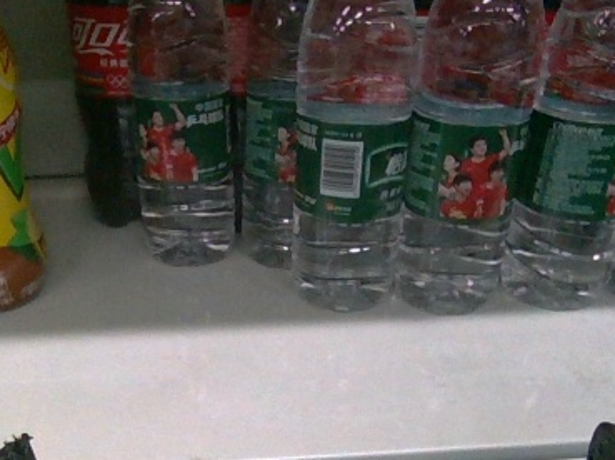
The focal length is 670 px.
**Question:** I'd like to know the width of the green label seen at (350, 177).
**Answer:** 0.057 m

**Question:** Where along the depth axis is the green label seen at (350, 177), counting from the camera?
**Answer:** 0.355 m

